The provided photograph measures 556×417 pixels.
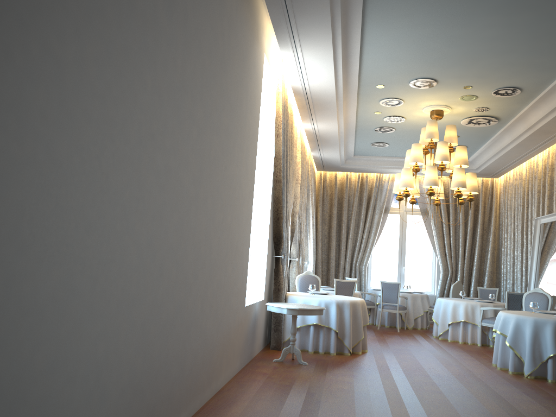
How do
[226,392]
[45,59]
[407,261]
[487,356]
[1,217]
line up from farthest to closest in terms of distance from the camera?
[407,261] > [487,356] > [226,392] > [45,59] > [1,217]

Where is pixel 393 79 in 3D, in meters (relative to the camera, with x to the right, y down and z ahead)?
(1.82, -2.03, 7.57)

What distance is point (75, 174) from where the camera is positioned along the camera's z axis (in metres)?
2.15

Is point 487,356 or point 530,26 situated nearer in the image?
point 530,26

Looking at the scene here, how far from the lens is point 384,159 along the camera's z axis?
42.0 feet

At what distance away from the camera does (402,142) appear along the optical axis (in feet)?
36.7

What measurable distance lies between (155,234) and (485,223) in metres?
12.1

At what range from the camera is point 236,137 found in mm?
5060

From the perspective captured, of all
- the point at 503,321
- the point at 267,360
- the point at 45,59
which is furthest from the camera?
the point at 503,321

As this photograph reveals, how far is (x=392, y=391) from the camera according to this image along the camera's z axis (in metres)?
5.37

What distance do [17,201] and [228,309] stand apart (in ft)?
11.6

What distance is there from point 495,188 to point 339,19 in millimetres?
9462

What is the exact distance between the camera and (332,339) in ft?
24.2

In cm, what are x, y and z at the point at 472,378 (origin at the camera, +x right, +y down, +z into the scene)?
(257, 224, 637)

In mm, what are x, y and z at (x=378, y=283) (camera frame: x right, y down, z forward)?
(4172, 3092, 19944)

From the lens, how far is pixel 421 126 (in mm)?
9895

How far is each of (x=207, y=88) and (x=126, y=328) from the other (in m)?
2.10

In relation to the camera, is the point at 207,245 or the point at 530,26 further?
the point at 530,26

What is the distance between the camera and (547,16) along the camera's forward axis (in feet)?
17.9

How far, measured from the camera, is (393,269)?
65.4 ft

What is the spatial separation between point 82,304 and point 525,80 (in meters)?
7.21

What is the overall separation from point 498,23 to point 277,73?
313 cm

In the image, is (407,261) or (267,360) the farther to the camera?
(407,261)
